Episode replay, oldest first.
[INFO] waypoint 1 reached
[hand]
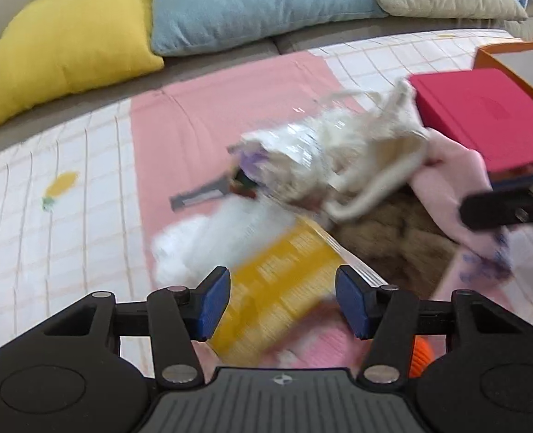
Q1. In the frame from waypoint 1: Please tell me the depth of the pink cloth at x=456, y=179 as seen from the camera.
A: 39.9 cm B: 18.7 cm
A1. B

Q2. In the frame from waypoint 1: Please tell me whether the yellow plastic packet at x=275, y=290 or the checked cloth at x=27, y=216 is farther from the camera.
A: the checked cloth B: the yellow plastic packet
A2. A

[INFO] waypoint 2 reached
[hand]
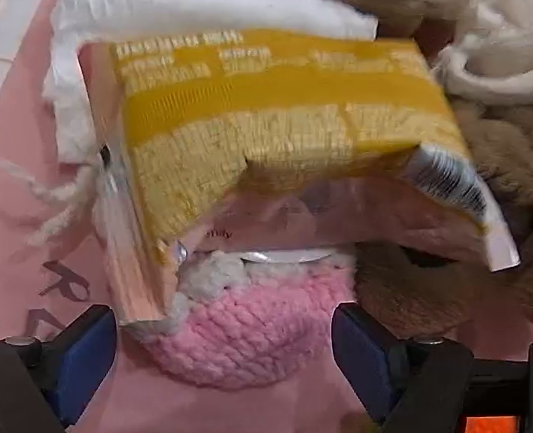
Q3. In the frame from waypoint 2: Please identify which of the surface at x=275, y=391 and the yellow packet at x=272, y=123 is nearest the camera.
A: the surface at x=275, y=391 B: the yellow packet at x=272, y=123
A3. B

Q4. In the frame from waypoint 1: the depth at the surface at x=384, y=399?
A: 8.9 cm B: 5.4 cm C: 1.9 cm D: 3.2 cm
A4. B

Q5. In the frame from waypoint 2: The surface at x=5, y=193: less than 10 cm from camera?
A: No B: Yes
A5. A

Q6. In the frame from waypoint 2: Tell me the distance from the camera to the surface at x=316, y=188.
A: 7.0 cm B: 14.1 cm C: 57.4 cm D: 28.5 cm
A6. B

